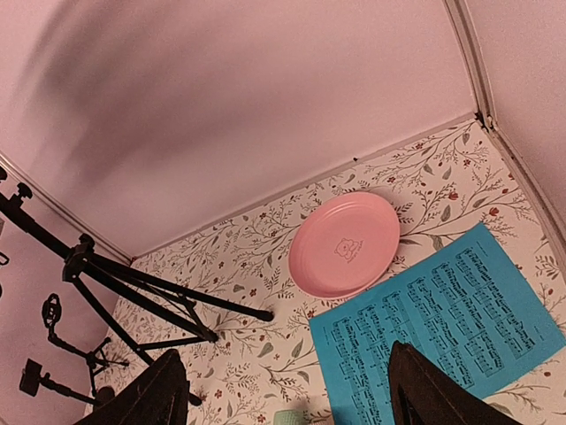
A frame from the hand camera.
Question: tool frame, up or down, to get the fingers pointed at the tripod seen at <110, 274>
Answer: down

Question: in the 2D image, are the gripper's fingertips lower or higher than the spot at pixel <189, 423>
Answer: higher

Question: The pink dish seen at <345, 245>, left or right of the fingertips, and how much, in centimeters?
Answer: 10.1 centimeters to the right

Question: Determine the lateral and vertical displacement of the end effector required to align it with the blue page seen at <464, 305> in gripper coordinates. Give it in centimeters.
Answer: 22.4 centimeters to the right / 15.5 centimeters down

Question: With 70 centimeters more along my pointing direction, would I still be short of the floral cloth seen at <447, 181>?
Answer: no

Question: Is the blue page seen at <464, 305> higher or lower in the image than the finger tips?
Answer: higher

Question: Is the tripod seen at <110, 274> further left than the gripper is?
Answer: yes

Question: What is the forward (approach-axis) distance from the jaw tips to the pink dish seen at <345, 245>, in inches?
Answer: 14.0 inches

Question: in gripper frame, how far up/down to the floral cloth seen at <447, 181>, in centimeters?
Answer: 5.9 centimeters down

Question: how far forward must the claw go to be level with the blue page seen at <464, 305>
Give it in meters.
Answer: 0.173 meters

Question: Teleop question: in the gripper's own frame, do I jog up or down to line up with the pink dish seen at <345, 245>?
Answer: down

